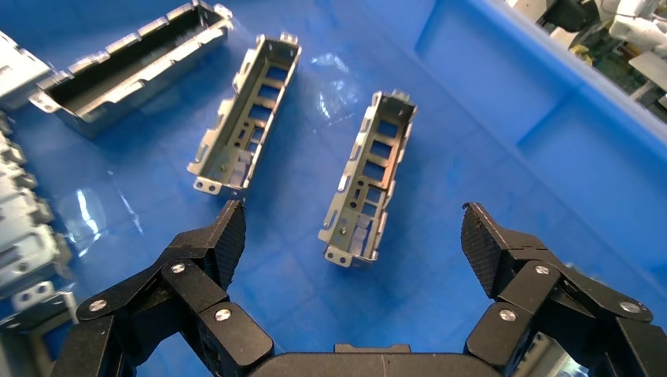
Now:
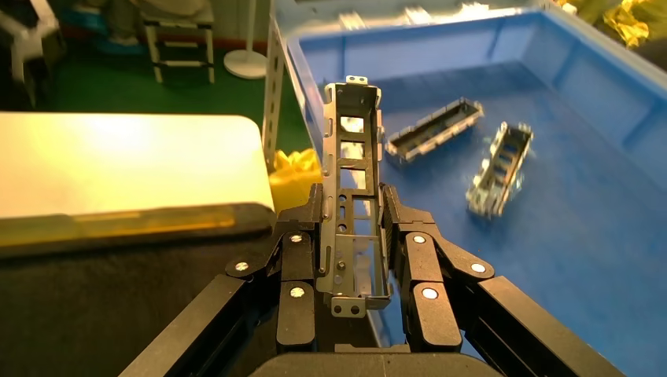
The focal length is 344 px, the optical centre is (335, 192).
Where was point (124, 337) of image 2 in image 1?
out of view
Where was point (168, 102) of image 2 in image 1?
out of view
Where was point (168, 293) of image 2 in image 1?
out of view
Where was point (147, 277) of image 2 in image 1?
out of view
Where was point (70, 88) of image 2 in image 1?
out of view
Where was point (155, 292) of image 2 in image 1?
out of view
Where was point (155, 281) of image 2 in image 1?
out of view
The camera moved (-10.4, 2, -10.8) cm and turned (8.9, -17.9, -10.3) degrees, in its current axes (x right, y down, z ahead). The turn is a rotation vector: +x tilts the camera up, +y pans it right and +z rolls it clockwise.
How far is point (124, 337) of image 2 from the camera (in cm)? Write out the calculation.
Same point in image 1: out of view, so can't triangulate
Depth by eye ≈ 36.4 cm
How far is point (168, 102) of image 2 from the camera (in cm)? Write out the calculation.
Same point in image 1: out of view, so can't triangulate
Depth by eye ≈ 159.5 cm
